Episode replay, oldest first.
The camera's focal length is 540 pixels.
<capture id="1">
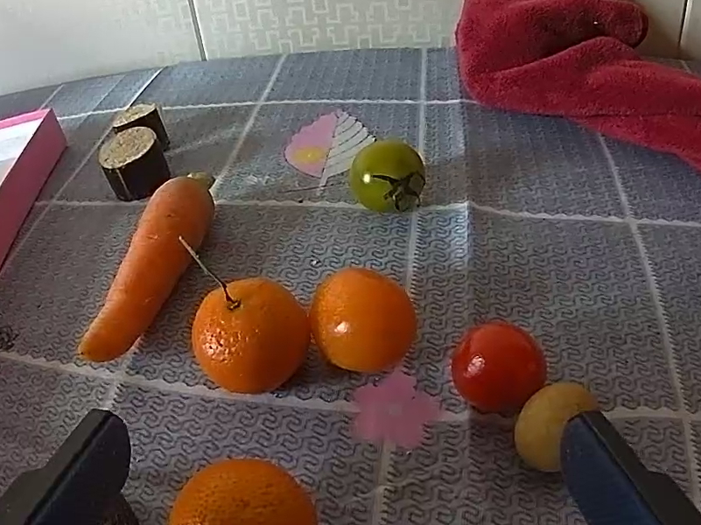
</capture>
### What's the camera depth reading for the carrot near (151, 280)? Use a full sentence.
The picture puts the carrot near (151, 280) at a depth of 203mm.

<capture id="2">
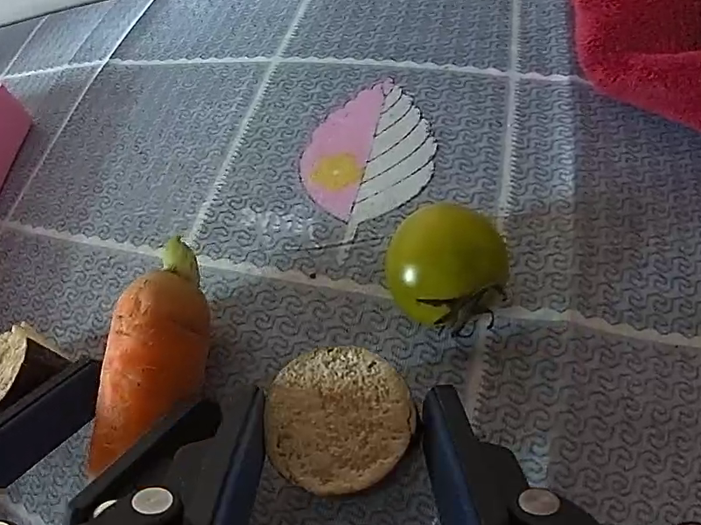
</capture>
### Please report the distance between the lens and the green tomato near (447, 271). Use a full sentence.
Measured from the camera, the green tomato near (447, 271) is 131mm away.

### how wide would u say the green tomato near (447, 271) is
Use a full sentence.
The breadth of the green tomato near (447, 271) is about 32mm.

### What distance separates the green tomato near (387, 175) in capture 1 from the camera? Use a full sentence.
Looking through the camera, the green tomato near (387, 175) in capture 1 is about 225mm away.

